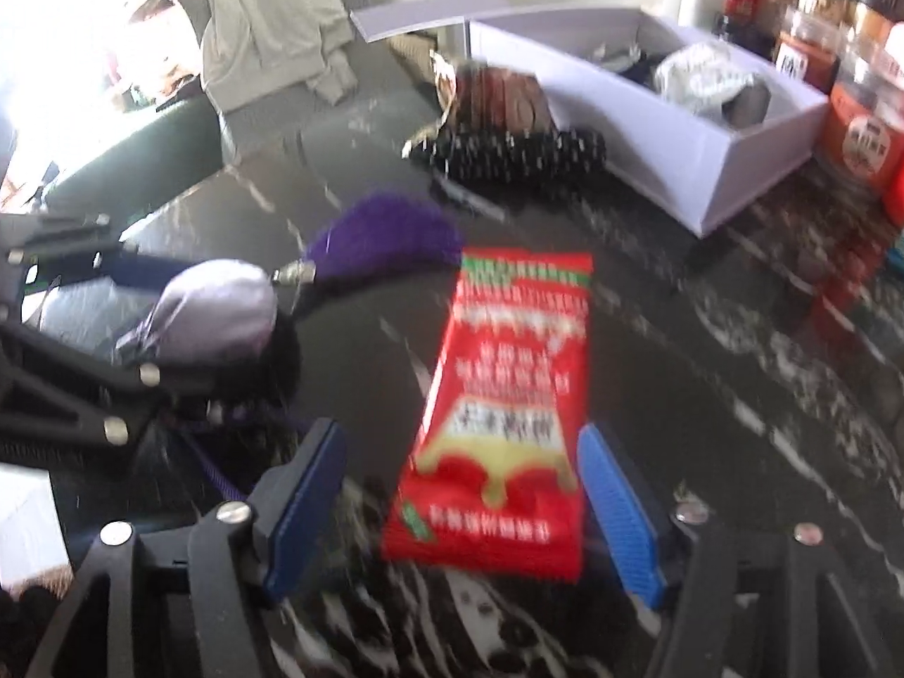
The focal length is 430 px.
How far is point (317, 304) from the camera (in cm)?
18.6
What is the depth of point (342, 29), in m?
0.754
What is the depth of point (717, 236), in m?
0.206
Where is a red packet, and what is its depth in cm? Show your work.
Location: (499, 408)
Endpoints: (426, 405), (587, 418)
Apparent size = √((587 - 426)² + (418 - 405)²) = 162 px
Real size ≈ 5.5 cm
Depth = focal length × real size / apparent size = 430 × 5.5 / 162 = 14.6 cm
